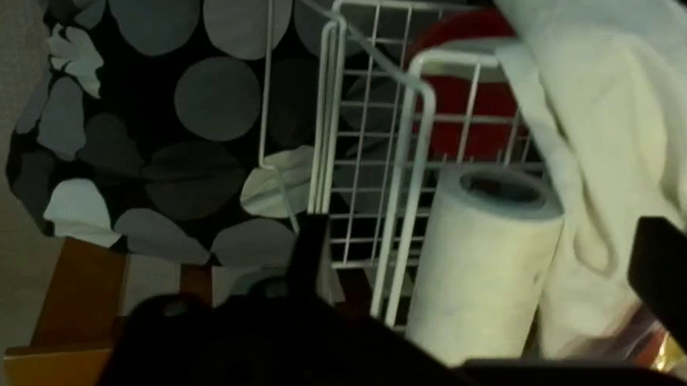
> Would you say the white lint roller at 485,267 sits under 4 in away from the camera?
No
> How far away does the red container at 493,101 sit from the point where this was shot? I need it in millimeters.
About 321 mm
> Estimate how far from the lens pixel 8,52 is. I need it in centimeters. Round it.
About 122 cm
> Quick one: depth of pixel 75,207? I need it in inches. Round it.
About 28 in
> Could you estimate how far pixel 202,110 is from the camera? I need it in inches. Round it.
About 24 in
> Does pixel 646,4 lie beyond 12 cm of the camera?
Yes
